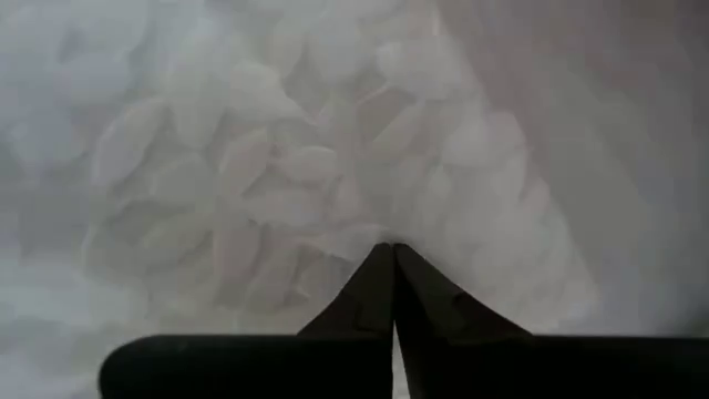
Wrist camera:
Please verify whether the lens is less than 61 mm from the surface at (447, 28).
No
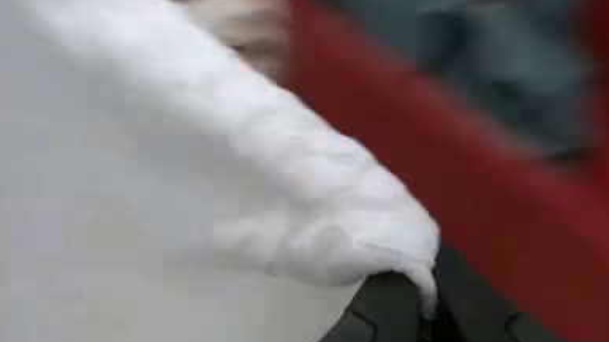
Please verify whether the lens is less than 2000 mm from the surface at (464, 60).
Yes
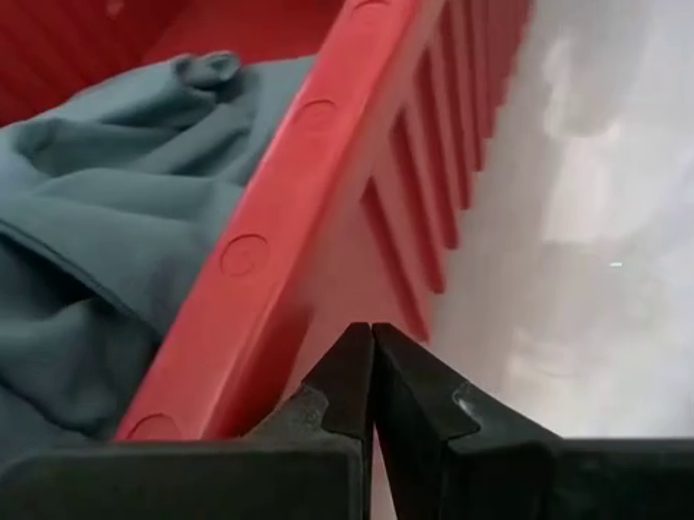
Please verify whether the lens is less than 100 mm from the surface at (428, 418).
Yes
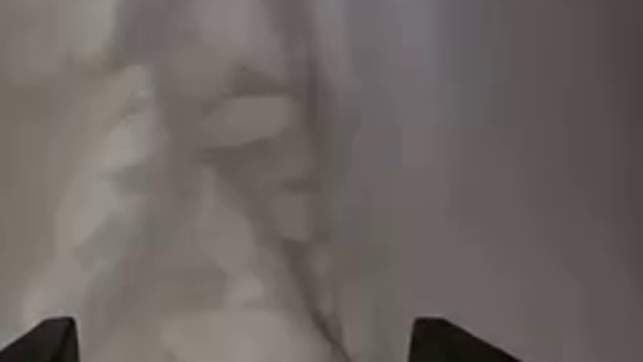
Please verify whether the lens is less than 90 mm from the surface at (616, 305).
No
